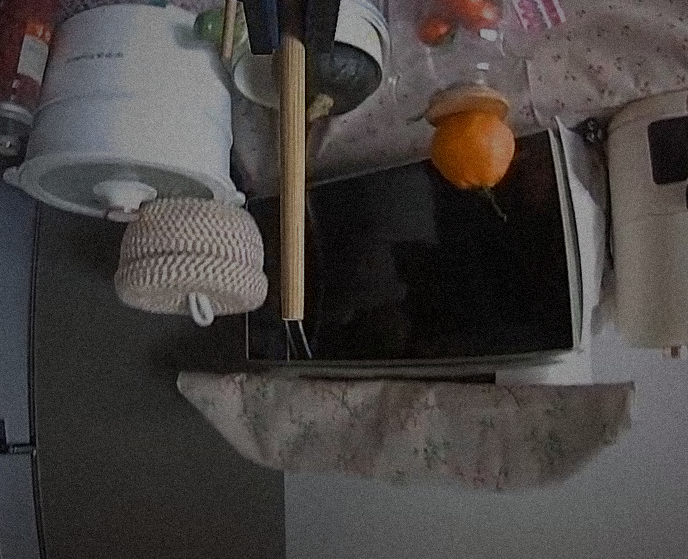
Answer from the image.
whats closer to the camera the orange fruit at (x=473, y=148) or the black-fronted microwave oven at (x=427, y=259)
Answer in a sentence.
In the depth comparison of the orange fruit at (x=473, y=148) and the black-fronted microwave oven at (x=427, y=259), the closer one is the orange fruit.
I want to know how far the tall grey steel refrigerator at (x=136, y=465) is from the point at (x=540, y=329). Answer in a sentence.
Between the tall grey steel refrigerator at (x=136, y=465) and the point at (x=540, y=329), the distance is 0.653 m.
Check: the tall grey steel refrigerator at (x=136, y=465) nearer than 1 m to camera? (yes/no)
Yes.
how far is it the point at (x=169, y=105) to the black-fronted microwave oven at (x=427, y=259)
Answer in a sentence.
The distance from the point at (x=169, y=105) to the black-fronted microwave oven at (x=427, y=259) is 0.346 m.
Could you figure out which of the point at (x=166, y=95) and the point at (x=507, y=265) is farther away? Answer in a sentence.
Of the point at (x=166, y=95) and the point at (x=507, y=265), the one with the larger depth is the point at (x=507, y=265).
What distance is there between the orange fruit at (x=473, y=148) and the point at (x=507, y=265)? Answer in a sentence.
The vector from the orange fruit at (x=473, y=148) to the point at (x=507, y=265) has a length of 0.159 m.
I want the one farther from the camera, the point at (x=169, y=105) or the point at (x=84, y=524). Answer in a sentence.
As for the point at (x=169, y=105) and the point at (x=84, y=524), the farther away is the point at (x=84, y=524).
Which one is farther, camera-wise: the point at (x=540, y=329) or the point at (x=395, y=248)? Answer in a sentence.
Between the point at (x=540, y=329) and the point at (x=395, y=248), the one lying at greater depth is the point at (x=395, y=248).
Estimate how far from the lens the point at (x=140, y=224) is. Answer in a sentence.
The camera sees the point at (x=140, y=224) at a depth of 0.534 m.
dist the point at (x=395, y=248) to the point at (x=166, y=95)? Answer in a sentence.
As the crow flies, the point at (x=395, y=248) to the point at (x=166, y=95) is 0.336 m.
